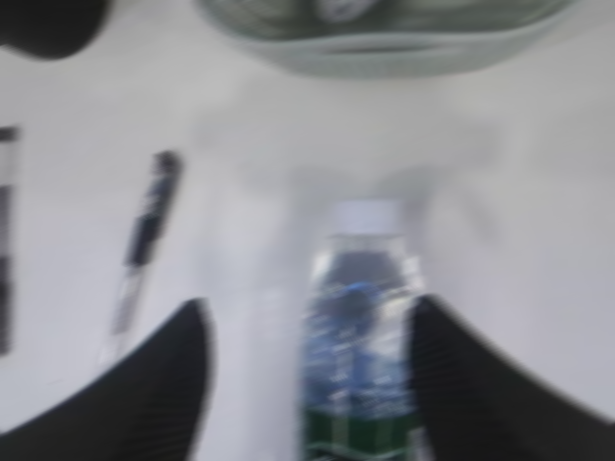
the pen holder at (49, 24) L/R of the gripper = left
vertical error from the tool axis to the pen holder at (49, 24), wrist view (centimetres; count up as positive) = 5.9
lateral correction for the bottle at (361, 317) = right
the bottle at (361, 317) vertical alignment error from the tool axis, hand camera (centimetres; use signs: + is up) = -5.5
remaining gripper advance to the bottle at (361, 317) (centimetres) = 7.0
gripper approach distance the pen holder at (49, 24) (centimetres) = 18.8
